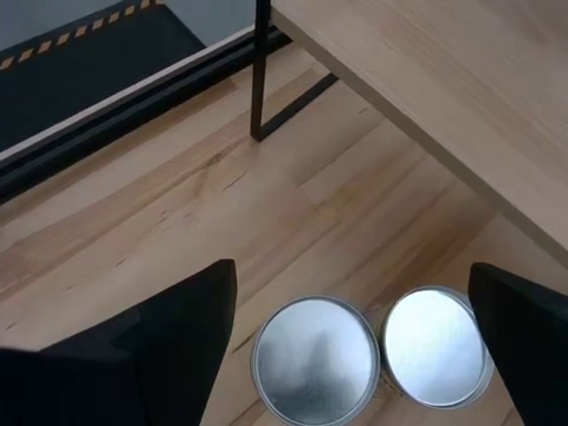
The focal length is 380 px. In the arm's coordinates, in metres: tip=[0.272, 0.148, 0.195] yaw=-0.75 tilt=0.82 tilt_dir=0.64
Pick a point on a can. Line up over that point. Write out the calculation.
Can: at (315, 355)
Spot straight below the gripper: (307, 340)
Error right in the image ≈ 0.004 m
Error up in the image ≈ -0.007 m
Image right, in the arm's axes = (cos(yaw), sin(yaw)) = (cos(-0.75), sin(-0.75)) = (0.732, -0.682)
Image up, in the arm's axes = (-sin(yaw), cos(yaw)) = (0.682, 0.732)
Move = error right × image right + error up × image up = 0.004 × (0.732, -0.682) + (-0.007) × (0.682, 0.732) = (-0.002, -0.008) m
New position = tip + move = (0.272, 0.148) + (-0.002, -0.008) = (0.270, 0.140) m
Distance to move = √((-0.002)² + (-0.008)²) = 0.008 m
Lined up before the move (within 0.02 m)? 0.008 < 0.02, so yes
